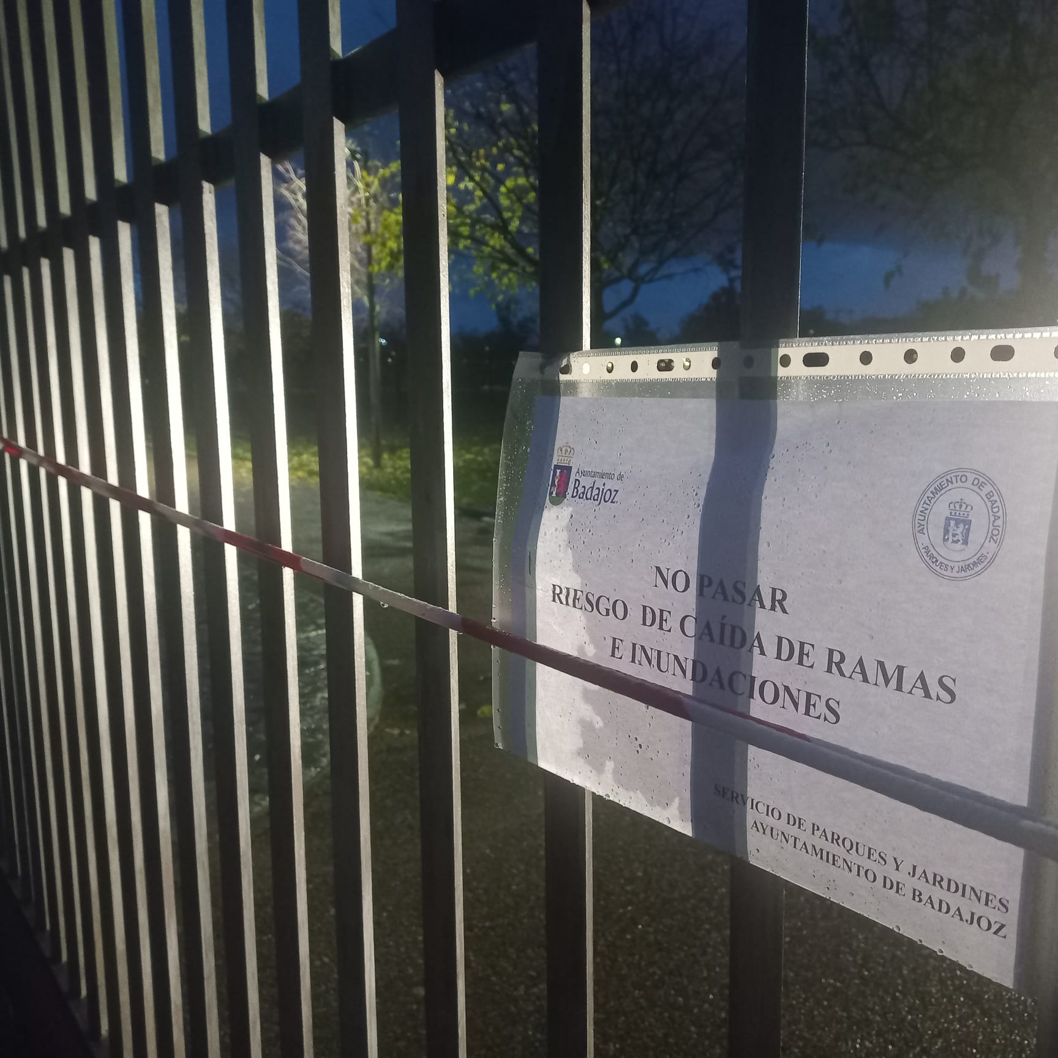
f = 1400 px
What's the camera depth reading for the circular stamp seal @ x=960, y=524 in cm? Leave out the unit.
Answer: 52
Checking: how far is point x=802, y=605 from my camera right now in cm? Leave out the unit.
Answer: 52
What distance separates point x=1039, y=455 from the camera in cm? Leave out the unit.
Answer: 51
